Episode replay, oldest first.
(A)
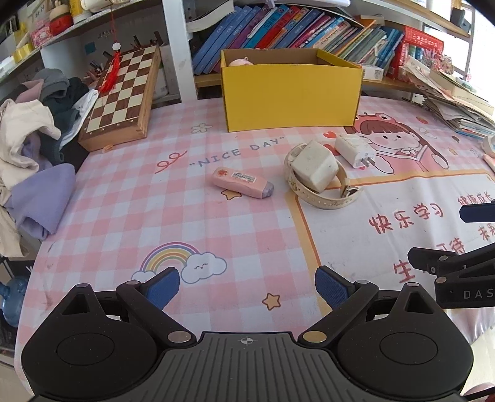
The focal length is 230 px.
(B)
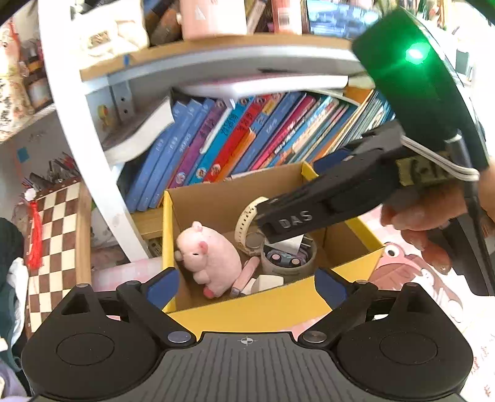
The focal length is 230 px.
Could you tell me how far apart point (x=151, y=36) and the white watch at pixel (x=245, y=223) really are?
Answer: Around 13 inches.
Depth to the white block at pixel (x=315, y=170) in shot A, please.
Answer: Around 9 inches.
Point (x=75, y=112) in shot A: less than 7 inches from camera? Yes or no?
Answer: no
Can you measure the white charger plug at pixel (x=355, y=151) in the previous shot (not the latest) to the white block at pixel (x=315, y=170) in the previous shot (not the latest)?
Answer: Straight line: 4 inches.
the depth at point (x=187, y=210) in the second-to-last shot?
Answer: I'd estimate 11 inches.
